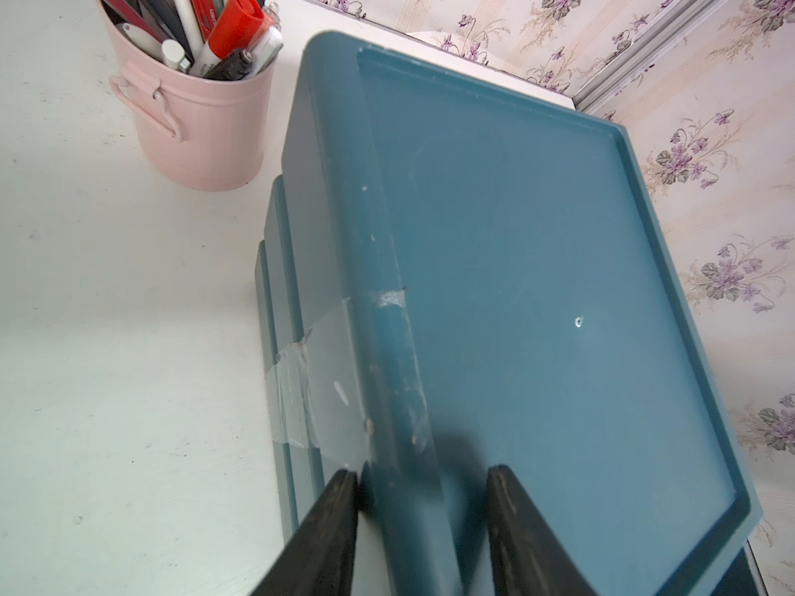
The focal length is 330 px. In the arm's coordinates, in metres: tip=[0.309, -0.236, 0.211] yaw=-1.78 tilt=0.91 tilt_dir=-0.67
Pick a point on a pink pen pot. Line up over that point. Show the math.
Pink pen pot: pixel (199, 130)
Spot straight below the gripper: (424, 482)
Gap right in the picture: about -0.094 m
Gap up in the picture: about 0.187 m
Picture right, in the arm's axes = (cos(yaw), sin(yaw)) = (cos(-1.78), sin(-1.78)) = (-0.208, -0.978)
Picture up, in the arm's axes = (-sin(yaw), cos(yaw)) = (0.978, -0.208)
Move = gap right * picture right + gap up * picture up = -0.094 * (-0.208, -0.978) + 0.187 * (0.978, -0.208) = (0.202, 0.053) m
Goal = tip + move = (0.309, -0.236) + (0.202, 0.053) = (0.511, -0.183) m
Distance to move = sqrt(0.202^2 + 0.053^2) = 0.209 m
Lined up to begin with (within 0.02 m)? 0.209 >= 0.02, so no
